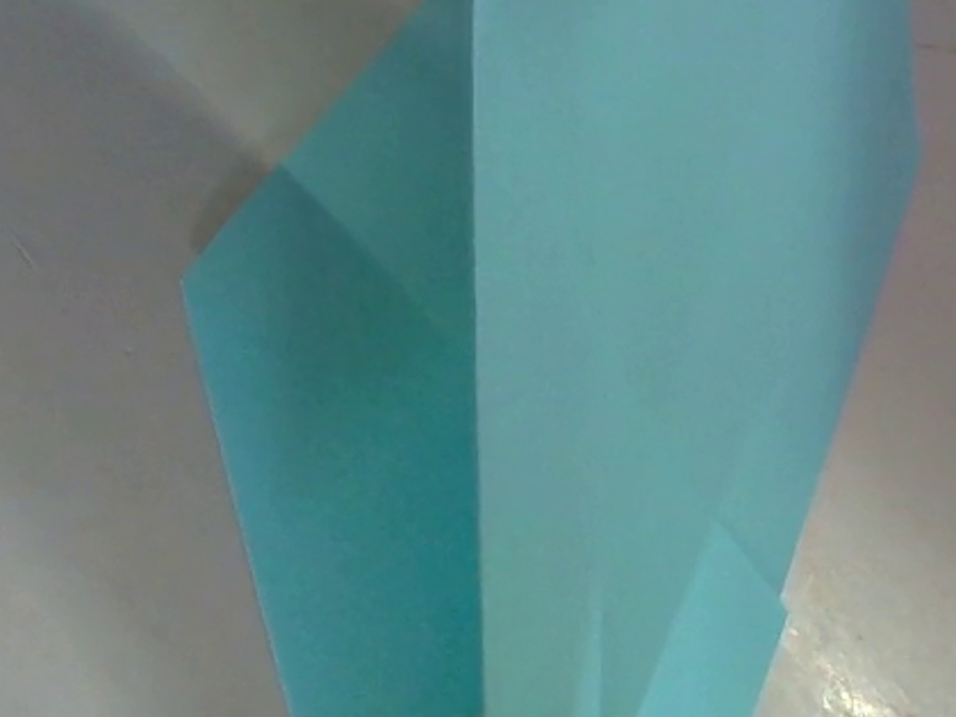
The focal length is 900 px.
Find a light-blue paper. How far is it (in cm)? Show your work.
Position in the image: (531, 324)
Edges: (186, 295), (816, 478)
Apparent span = √((816 − 186)² + (478 − 295)²) = 656 px
True span ≈ 10.0 cm
Distance from the camera = focal length × true span ÷ apparent span = 900 × 10.0 ÷ 656 = 13.7 cm
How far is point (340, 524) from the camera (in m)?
0.119
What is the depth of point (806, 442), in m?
0.144
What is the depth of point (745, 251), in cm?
15.7
